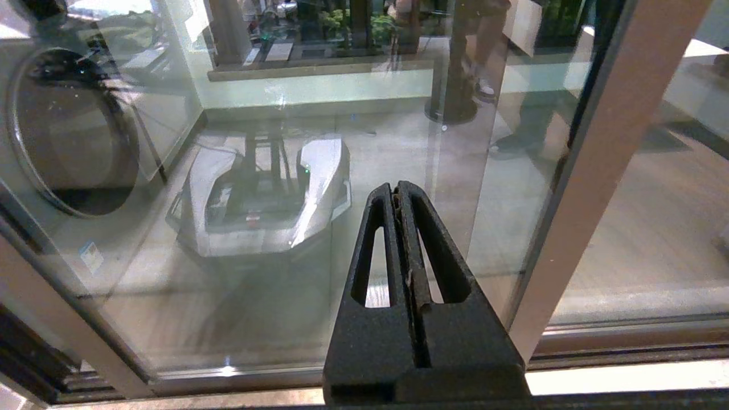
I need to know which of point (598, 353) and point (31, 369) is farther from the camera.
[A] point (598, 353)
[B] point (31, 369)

[A] point (598, 353)

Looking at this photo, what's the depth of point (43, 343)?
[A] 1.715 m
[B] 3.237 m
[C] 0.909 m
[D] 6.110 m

[C] 0.909 m

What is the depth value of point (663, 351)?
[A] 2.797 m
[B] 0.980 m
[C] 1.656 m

[B] 0.980 m

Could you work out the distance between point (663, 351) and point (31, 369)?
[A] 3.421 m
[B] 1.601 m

[B] 1.601 m

